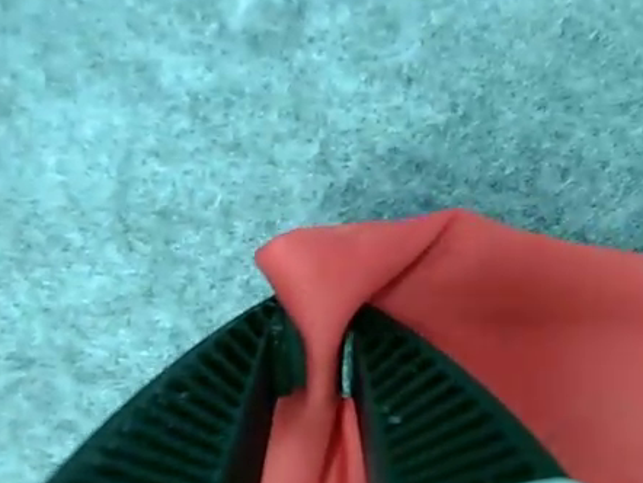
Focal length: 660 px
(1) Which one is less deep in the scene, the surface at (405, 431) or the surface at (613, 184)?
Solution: surface at (405, 431)
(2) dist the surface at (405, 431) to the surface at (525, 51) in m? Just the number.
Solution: 0.070
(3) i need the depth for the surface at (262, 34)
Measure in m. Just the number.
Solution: 0.117
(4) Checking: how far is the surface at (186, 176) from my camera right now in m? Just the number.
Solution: 0.127
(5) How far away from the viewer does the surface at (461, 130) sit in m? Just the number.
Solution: 0.123
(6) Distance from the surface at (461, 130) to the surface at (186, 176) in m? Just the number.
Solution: 0.053
